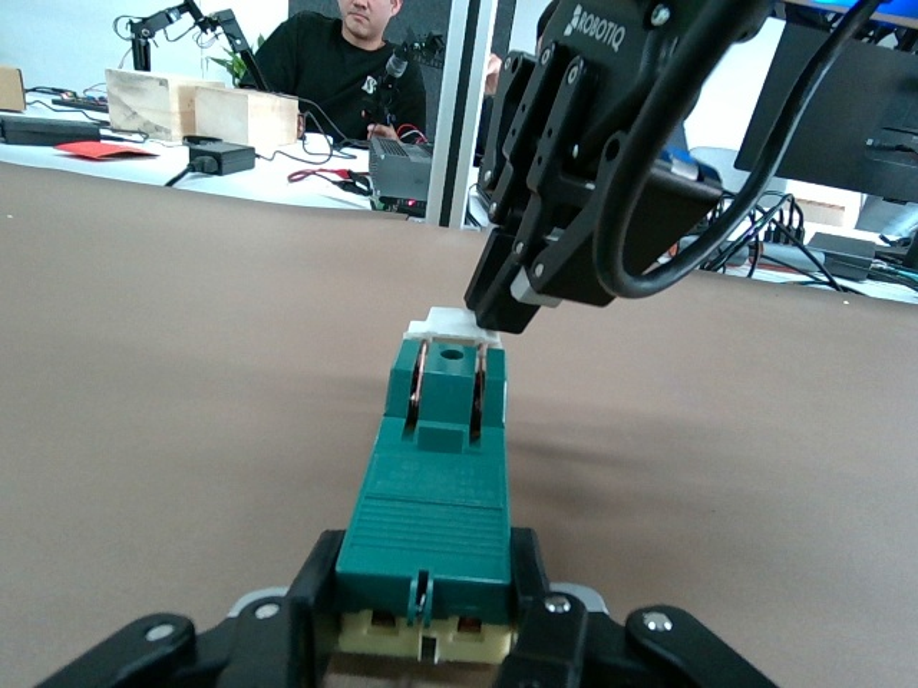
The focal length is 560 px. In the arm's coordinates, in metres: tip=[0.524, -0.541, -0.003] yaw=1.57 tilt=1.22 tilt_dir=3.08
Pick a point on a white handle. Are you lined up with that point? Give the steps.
White handle: at (455, 321)
Going straight down, the gripper lands at: (428, 560)
Error right in the picture: about 0.001 m
Error up in the picture: about 0.090 m
Picture right, in the arm's axes = (cos(yaw), sin(yaw)) = (cos(1.57), sin(1.57)) = (0.001, 1.000)
Picture up, in the arm's axes = (-sin(yaw), cos(yaw)) = (-1.000, 0.001)
Move = error right * picture right + error up * picture up = 0.001 * (0.001, 1.000) + 0.090 * (-1.000, 0.001) = (-0.090, 0.001) m
Goal = tip + move = (0.524, -0.541) + (-0.090, 0.001) = (0.434, -0.540) m
Length of the move = sqrt((-0.090)^2 + 0.001^2) = 0.090 m
Lined up (within 0.02 m)? 0.090 >= 0.02, so no
